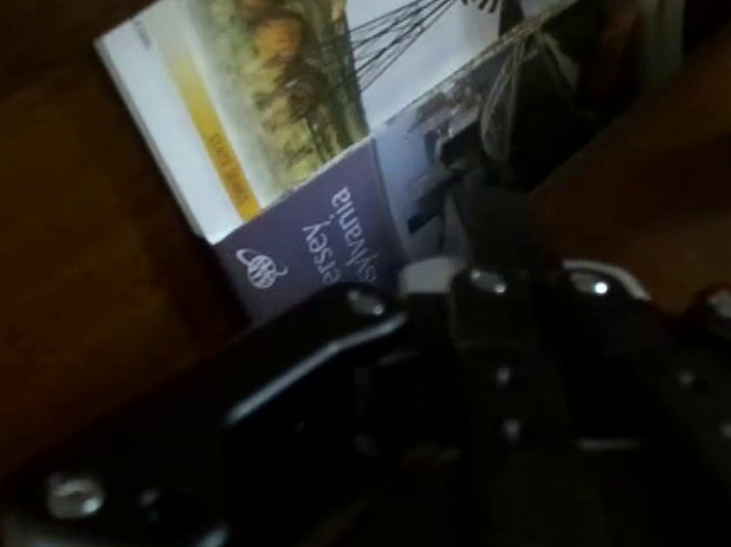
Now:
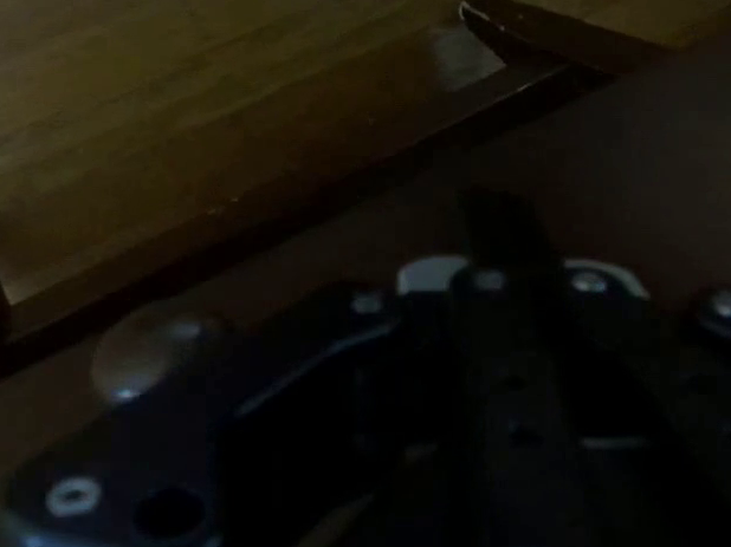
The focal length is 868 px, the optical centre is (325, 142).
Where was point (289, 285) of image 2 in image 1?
moved
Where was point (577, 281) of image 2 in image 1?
on the gripper
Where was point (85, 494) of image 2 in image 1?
on the gripper
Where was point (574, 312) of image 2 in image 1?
on the gripper
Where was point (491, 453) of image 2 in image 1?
on the gripper
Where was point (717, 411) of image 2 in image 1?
on the gripper
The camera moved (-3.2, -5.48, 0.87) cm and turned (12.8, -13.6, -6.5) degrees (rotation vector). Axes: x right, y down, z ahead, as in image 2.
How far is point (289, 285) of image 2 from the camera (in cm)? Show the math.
In image 1: it moved, so can't triangulate
Depth ≈ 17.7 cm
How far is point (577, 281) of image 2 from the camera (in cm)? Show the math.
In image 1: it moves with the camera, so can't triangulate
Depth ≈ 12.8 cm
